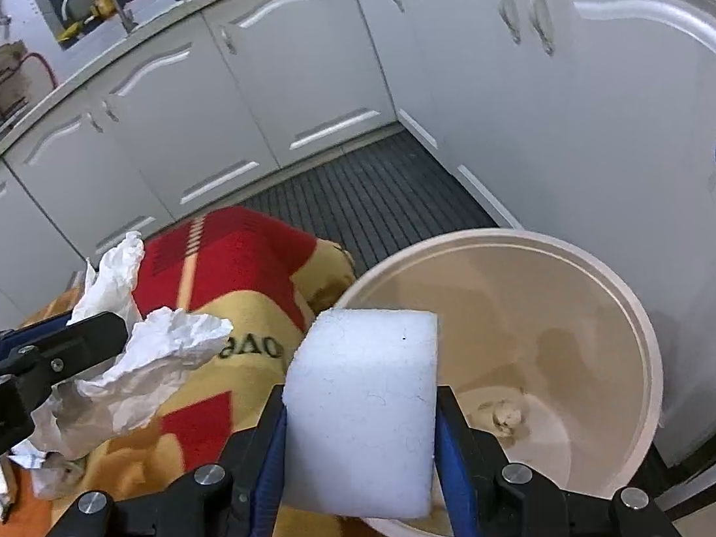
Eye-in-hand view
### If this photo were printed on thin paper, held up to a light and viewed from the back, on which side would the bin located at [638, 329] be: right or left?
left

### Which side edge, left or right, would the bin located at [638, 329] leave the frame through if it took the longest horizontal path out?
left

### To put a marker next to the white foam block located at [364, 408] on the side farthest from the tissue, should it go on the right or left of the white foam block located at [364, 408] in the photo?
right

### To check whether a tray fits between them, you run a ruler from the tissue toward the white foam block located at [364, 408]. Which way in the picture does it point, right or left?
right

